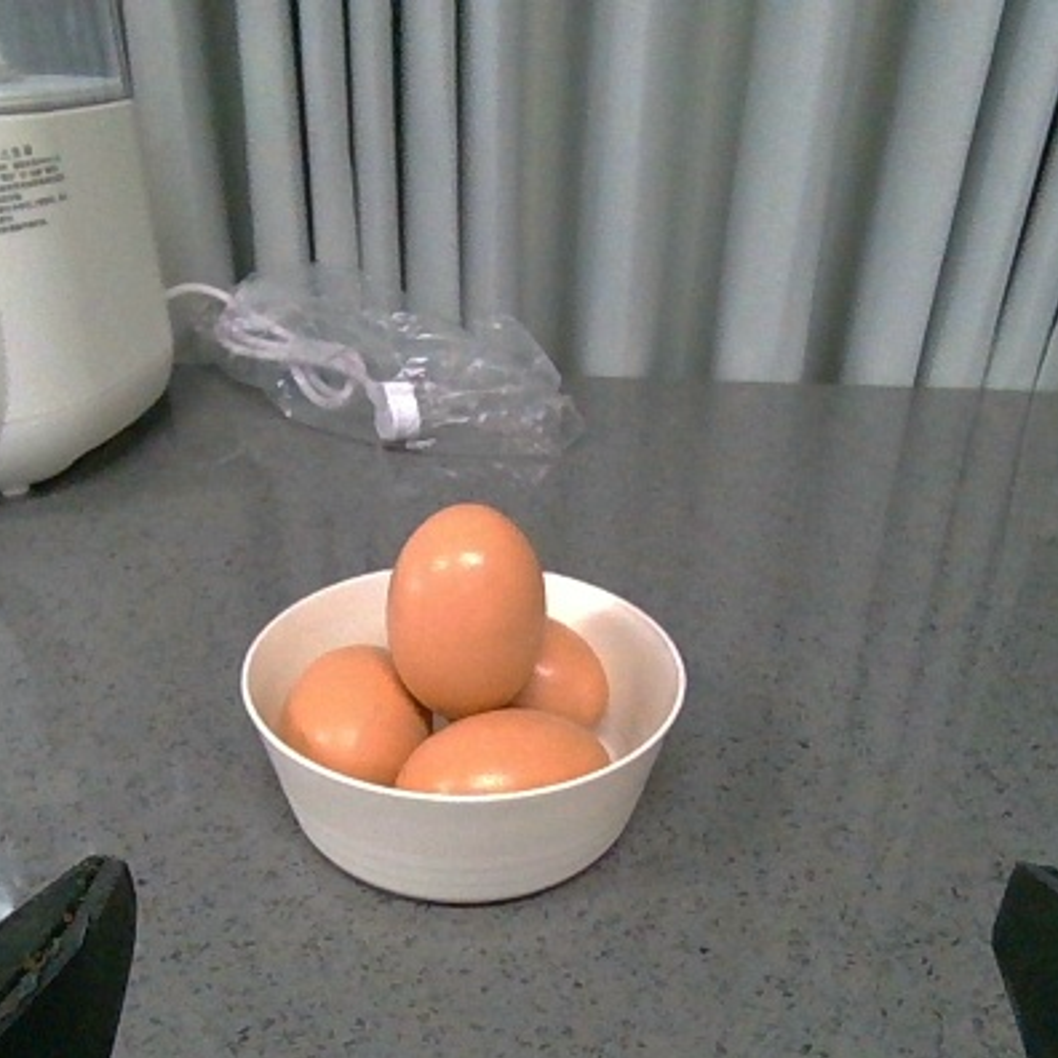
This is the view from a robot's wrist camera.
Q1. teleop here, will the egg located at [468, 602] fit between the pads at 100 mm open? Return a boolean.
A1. True

